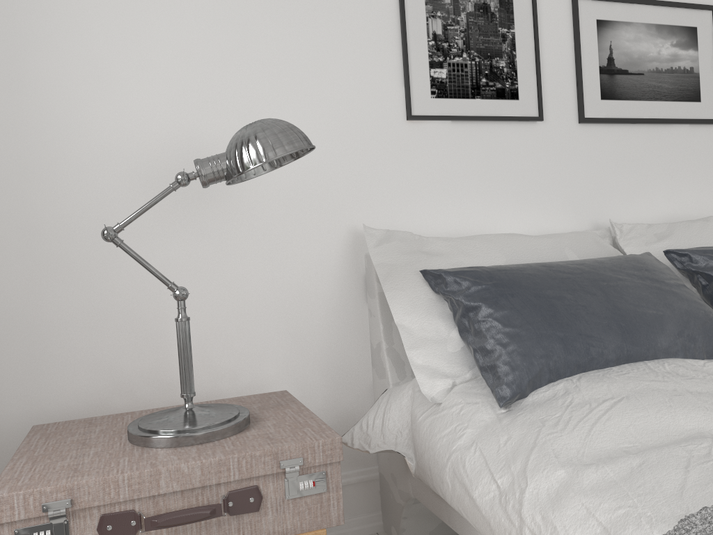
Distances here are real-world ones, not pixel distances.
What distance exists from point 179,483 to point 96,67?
48.5 inches

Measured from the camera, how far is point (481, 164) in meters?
2.20

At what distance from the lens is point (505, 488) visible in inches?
48.0

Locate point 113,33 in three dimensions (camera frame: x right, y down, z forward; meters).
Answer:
(-0.70, -0.68, 1.79)

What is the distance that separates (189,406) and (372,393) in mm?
802

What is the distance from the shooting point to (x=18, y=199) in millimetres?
1712

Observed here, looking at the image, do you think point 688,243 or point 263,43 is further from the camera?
point 688,243

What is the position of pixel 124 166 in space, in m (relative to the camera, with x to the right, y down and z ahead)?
(-0.68, -0.30, 1.80)

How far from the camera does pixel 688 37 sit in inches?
98.7

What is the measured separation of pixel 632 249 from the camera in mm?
2190

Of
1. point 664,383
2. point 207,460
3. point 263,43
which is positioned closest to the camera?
point 207,460

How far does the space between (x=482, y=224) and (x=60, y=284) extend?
54.3 inches

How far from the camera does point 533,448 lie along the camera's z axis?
1.24 m

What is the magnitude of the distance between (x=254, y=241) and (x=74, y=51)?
74 centimetres

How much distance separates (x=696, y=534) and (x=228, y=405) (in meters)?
1.00

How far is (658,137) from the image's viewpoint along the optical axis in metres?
2.46

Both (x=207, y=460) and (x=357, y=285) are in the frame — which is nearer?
(x=207, y=460)

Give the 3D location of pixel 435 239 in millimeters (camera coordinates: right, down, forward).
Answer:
(244, -87, 1906)

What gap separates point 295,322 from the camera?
1.97m

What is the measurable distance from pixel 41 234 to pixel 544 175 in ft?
5.55

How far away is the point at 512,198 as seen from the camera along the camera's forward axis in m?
2.24

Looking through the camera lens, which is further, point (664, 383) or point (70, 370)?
point (70, 370)

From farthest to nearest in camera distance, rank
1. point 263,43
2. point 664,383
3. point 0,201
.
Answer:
point 263,43 → point 0,201 → point 664,383
